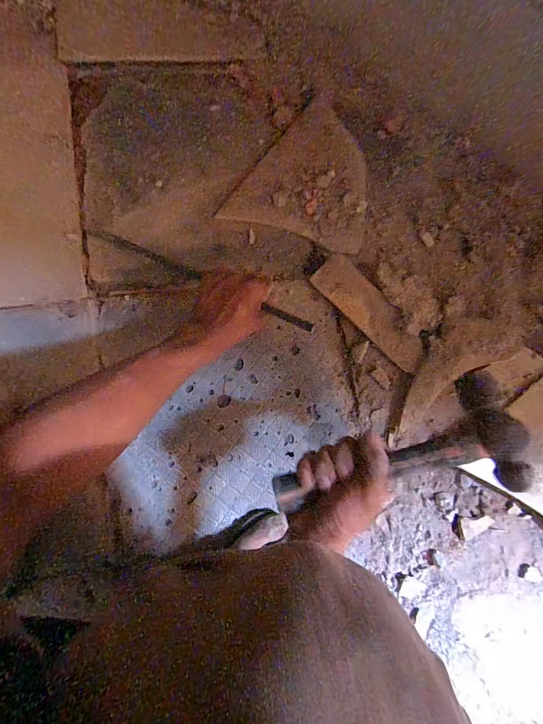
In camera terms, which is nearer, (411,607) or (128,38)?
(411,607)

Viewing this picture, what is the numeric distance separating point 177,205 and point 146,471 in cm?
42.4

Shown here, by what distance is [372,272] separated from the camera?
54.0 cm

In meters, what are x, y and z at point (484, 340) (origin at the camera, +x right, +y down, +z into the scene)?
(0.334, -0.033, 0.512)

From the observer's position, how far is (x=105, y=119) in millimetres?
536

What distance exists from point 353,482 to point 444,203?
1.712 feet

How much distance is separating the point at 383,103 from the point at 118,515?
790mm

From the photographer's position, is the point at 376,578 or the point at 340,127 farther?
the point at 340,127

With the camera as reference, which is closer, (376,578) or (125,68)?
(376,578)

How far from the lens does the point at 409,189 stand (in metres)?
0.575

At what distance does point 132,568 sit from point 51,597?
10.2 cm

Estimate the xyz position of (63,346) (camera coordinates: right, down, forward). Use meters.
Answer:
(-0.314, -0.023, 0.493)

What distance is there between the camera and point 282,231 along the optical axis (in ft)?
1.760

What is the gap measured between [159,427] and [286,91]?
0.601 metres

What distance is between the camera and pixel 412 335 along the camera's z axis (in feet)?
1.722

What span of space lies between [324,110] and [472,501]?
69.7 centimetres

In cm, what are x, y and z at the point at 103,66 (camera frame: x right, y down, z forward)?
(-28.1, -49.3, 54.6)

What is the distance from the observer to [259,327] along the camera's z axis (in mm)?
527

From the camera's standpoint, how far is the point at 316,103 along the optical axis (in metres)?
0.566

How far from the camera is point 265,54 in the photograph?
0.560 meters

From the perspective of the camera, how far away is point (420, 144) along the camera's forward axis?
0.563 metres
